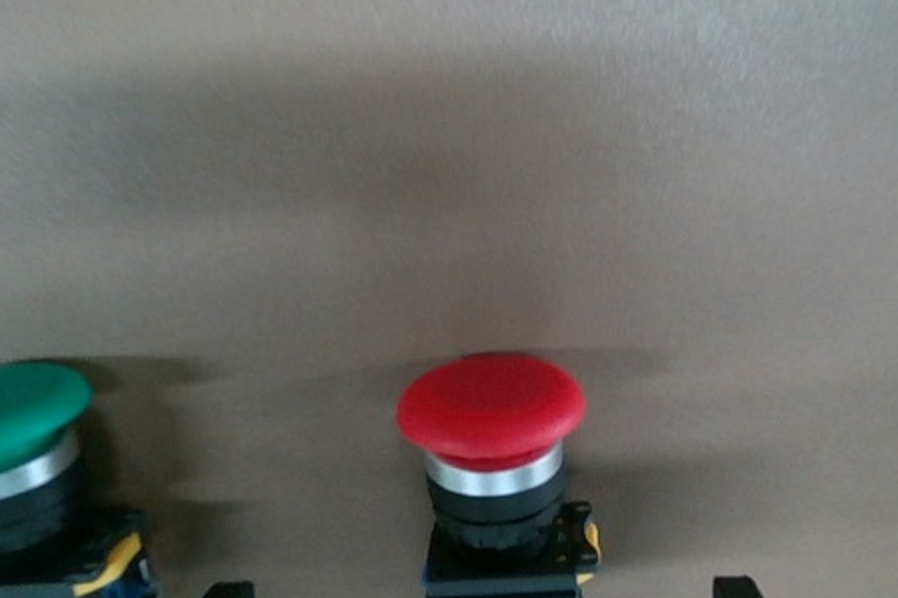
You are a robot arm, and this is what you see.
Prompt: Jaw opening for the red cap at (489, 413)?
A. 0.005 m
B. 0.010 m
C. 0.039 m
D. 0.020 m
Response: C

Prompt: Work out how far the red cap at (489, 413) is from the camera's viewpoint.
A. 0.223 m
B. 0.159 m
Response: B

